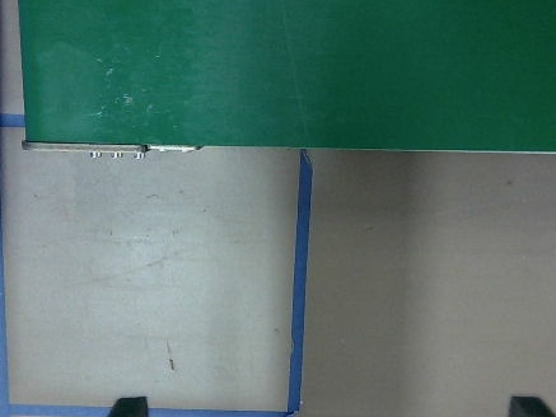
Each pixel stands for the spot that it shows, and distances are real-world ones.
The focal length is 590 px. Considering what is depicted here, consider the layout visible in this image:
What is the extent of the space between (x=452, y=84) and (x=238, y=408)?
311mm

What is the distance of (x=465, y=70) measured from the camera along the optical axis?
0.375m

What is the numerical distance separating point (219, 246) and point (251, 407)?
0.141 meters

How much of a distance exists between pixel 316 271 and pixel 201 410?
0.152 meters

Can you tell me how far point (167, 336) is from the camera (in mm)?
484

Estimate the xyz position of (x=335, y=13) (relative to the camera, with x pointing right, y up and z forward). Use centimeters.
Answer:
(3.6, 12.3, 36.8)

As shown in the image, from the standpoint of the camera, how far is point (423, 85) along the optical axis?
37.6 centimetres

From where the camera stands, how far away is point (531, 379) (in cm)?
49.4

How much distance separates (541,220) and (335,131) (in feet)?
0.662

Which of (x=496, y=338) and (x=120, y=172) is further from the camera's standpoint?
(x=496, y=338)

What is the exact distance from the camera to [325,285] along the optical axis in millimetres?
476

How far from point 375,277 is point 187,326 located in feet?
0.517

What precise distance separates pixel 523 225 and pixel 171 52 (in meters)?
0.301

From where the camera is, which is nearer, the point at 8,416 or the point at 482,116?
the point at 482,116

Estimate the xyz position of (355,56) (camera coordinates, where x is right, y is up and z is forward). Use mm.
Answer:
(49, 97, 373)

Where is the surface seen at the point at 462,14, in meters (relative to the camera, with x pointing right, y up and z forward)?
(0.116, 0.122, 0.368)

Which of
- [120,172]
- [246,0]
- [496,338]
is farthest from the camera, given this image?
[496,338]

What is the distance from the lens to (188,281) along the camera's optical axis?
0.475 metres

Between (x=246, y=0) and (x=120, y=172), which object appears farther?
(x=120, y=172)

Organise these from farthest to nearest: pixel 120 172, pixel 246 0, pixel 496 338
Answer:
pixel 496 338, pixel 120 172, pixel 246 0

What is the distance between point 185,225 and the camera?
465 millimetres

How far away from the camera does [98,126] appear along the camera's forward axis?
0.380m

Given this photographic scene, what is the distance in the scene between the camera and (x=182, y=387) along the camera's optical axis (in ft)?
1.616
